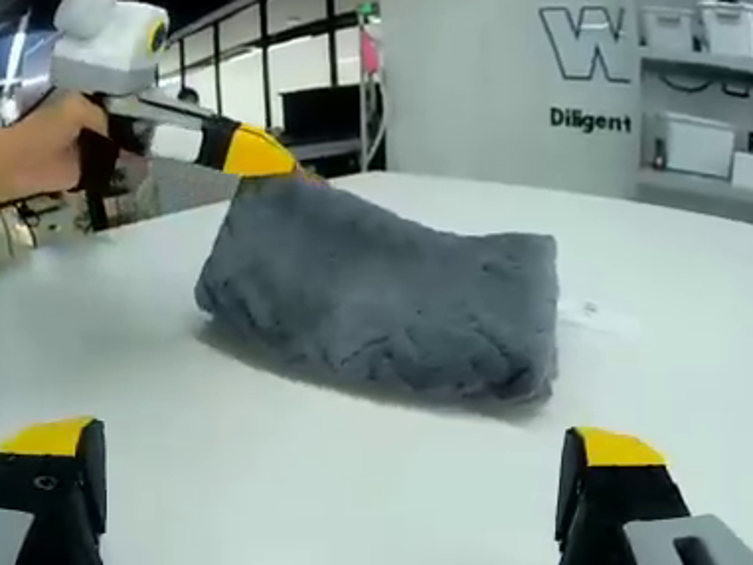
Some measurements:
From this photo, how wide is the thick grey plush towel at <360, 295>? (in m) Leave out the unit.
0.11
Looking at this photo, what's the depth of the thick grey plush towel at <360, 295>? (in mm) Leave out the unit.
267
